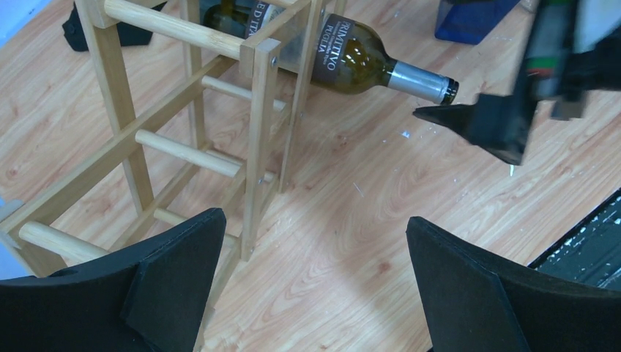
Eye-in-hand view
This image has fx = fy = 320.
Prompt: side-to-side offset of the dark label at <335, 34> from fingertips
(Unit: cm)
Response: 1.5 cm to the right

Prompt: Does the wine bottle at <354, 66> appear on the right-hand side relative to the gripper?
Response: yes

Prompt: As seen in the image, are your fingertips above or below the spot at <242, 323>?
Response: above

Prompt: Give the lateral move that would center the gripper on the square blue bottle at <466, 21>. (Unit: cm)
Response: 16.8 cm to the right

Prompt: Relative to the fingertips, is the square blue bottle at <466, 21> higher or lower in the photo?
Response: higher

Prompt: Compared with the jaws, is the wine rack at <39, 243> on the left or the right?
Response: left

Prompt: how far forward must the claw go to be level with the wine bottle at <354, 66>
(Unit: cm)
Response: about 20.5 cm

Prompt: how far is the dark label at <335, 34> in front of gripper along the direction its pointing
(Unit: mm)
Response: about 221 mm

